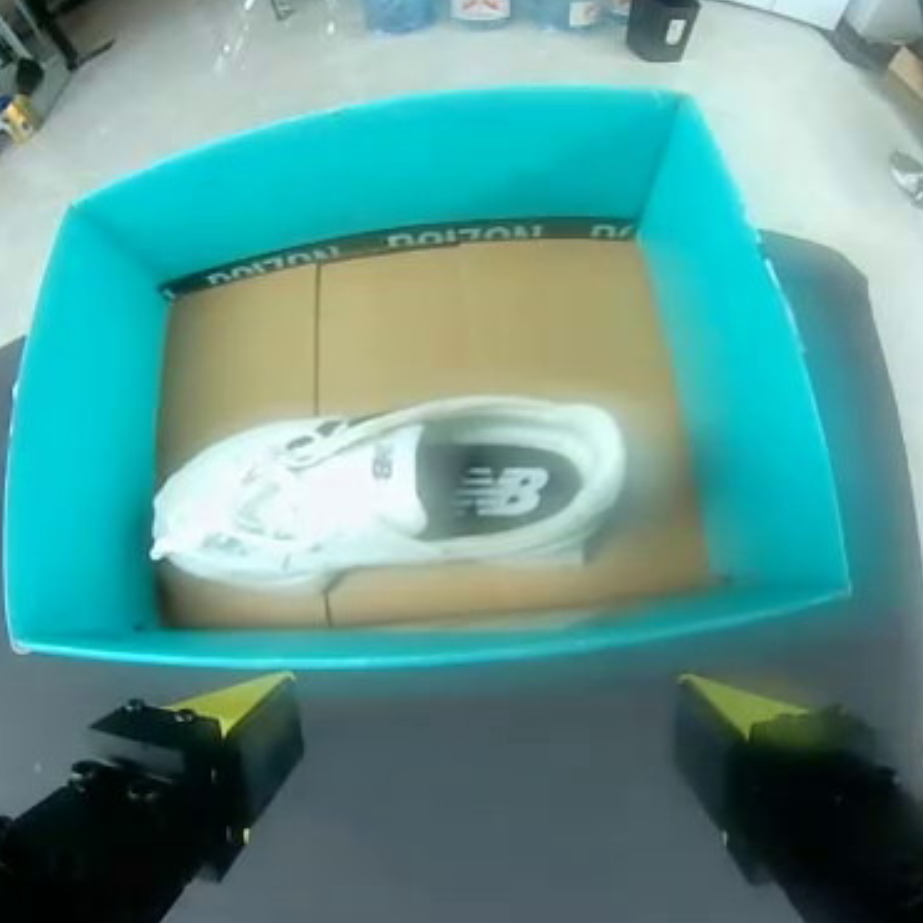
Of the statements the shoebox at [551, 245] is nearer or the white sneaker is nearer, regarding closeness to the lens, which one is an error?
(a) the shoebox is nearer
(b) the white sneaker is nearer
(a)

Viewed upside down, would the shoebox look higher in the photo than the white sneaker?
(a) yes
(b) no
(b)

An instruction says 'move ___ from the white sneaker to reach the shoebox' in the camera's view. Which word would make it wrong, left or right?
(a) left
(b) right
(a)

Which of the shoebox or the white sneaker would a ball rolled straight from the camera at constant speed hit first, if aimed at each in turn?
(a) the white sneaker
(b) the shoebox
(a)

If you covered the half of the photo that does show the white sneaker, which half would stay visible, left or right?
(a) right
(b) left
(a)

